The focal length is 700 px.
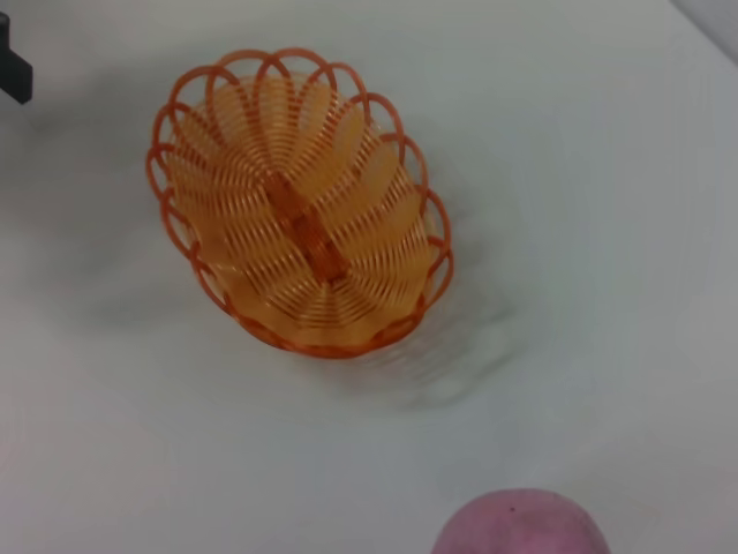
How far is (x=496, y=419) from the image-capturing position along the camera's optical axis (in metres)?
0.328

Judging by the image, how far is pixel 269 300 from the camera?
13.39 inches

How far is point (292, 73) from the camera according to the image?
1.242 feet

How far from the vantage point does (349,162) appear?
1.221ft

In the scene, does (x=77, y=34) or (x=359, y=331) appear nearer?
(x=359, y=331)

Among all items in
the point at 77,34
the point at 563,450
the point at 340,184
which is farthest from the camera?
the point at 77,34

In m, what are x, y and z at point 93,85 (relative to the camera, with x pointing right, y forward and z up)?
(-0.169, 0.421, 0.115)

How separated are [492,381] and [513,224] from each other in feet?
0.295

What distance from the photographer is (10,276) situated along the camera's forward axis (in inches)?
14.29

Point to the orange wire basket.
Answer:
(301, 202)

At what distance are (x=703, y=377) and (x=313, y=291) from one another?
0.193 m

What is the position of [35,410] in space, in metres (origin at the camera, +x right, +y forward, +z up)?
(-0.160, 0.331, -0.062)

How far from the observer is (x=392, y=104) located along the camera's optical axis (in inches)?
16.28

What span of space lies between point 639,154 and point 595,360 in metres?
0.130

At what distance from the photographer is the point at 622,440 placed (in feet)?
1.062

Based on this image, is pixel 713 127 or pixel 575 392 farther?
pixel 713 127

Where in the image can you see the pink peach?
(519, 525)

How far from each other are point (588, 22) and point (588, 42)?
0.016 m

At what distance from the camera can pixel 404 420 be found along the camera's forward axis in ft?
1.075
